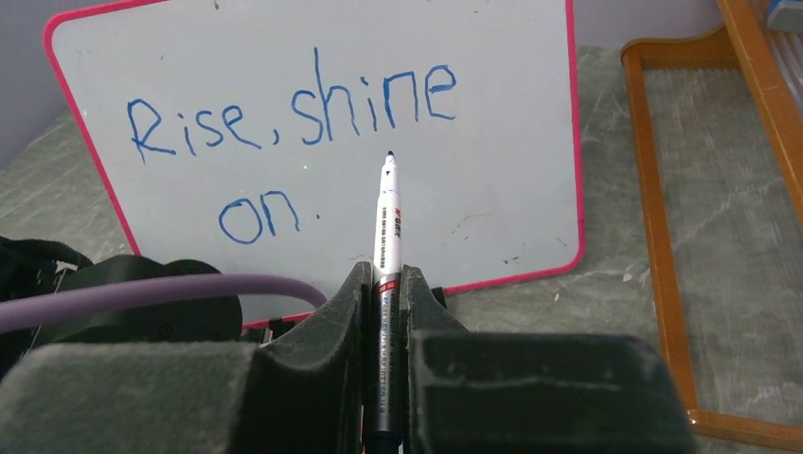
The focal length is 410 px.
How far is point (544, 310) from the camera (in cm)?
40.7
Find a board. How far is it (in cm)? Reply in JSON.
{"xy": [246, 101], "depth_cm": 34.0}
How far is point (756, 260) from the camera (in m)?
0.405
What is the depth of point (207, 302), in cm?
21.1
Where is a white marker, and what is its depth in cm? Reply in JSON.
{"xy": [383, 411], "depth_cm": 9.9}
